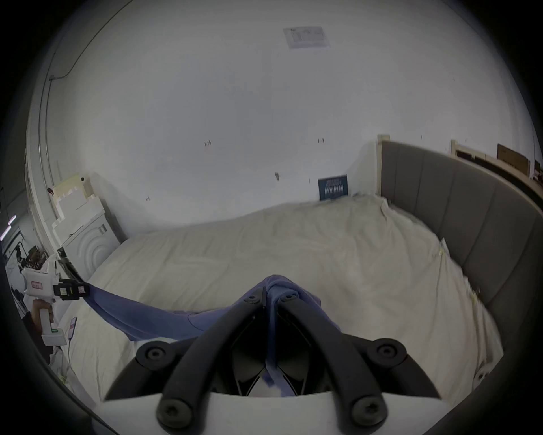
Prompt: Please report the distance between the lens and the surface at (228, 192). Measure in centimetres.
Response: 92.6cm

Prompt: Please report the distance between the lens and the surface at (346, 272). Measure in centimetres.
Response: 40.4cm

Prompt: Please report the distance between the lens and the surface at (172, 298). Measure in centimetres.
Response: 44.8cm

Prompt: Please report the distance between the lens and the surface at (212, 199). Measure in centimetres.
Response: 95.3cm

